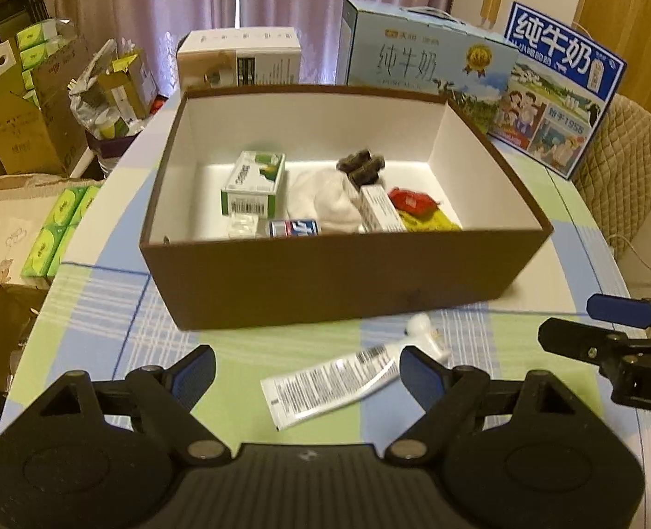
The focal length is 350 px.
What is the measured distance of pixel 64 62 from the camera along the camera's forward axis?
723 mm

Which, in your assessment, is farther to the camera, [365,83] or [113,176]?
[365,83]

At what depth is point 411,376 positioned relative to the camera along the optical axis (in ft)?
0.416

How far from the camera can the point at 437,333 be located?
0.300m

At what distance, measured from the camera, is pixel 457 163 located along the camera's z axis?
419 mm

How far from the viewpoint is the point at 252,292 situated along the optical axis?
0.261 meters

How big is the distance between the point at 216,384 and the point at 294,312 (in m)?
0.093

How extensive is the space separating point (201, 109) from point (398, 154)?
0.279 metres

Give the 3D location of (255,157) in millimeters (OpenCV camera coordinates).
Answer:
(-85, -131, 403)

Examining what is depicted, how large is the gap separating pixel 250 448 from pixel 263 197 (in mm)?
299

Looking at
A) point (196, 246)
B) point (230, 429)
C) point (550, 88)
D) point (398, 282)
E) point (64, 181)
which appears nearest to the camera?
point (196, 246)

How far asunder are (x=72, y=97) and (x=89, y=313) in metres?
0.863

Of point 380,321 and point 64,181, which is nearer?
point 380,321

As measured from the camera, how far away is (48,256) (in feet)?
1.719

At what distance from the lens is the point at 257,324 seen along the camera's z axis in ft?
0.995

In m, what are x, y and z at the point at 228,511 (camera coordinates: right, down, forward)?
(-0.015, 0.039, 0.043)

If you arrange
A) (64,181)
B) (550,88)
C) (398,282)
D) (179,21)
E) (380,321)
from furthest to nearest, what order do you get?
1. (179,21)
2. (64,181)
3. (550,88)
4. (380,321)
5. (398,282)

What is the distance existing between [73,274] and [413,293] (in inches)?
14.32

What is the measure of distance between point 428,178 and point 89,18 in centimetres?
166.6

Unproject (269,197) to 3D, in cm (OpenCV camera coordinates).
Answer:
(-5.6, -6.7, 33.7)

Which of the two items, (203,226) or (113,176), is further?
(113,176)

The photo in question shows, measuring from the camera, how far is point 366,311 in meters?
0.320

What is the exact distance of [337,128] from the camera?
0.429m
